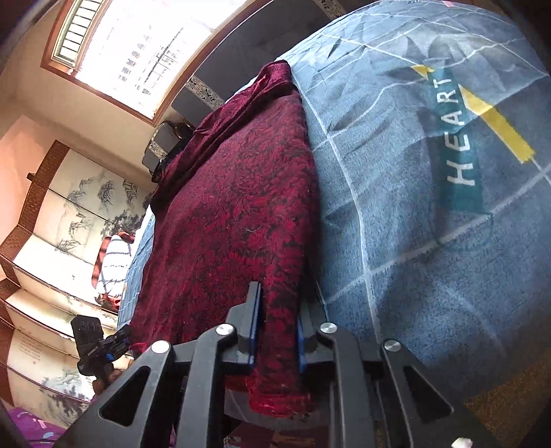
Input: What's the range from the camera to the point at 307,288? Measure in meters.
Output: 0.10 meters
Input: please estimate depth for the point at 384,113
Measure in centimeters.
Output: 12 centimeters
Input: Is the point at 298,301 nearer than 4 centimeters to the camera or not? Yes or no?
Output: no
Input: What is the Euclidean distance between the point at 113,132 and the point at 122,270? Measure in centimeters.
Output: 138 centimeters
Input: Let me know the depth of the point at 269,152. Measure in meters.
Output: 0.18 meters
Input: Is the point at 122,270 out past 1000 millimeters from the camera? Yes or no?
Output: yes
